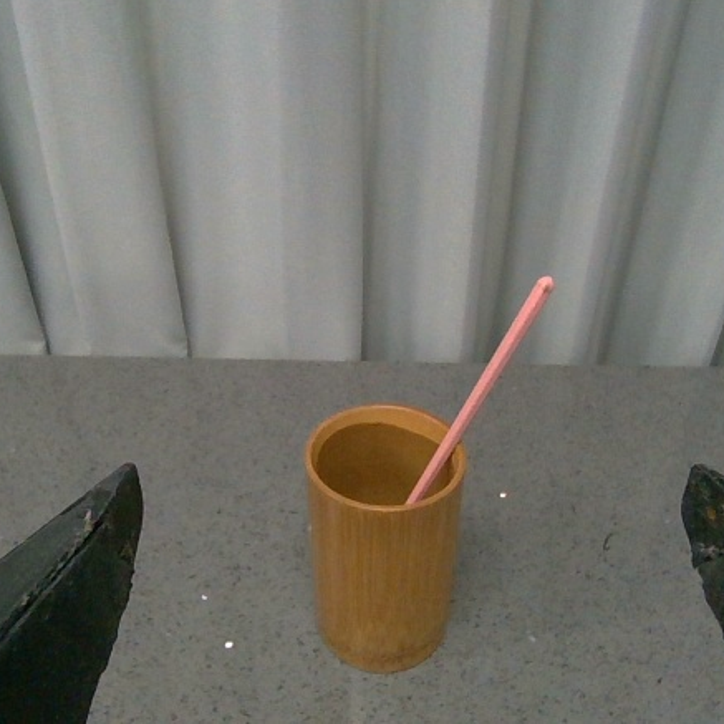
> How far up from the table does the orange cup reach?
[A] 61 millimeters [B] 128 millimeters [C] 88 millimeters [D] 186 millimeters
B
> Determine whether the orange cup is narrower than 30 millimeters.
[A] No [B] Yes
A
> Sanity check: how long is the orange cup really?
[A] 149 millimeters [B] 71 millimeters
A
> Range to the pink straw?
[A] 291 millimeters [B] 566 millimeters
A
